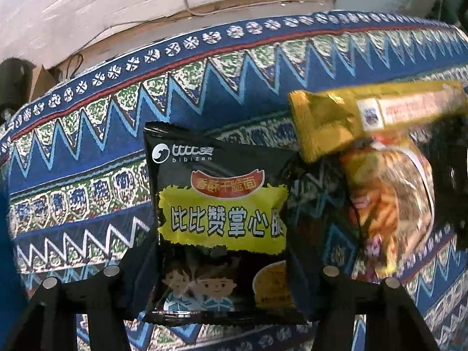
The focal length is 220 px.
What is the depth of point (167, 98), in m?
0.136
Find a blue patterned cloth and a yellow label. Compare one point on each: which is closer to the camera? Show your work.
Blue patterned cloth: at (68, 162), depth ~ 13.1 cm
Yellow label: at (242, 223), depth ~ 9.0 cm
Depths: 9.0 < 13.1
Closer: yellow label
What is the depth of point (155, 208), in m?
0.100
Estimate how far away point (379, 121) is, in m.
0.107
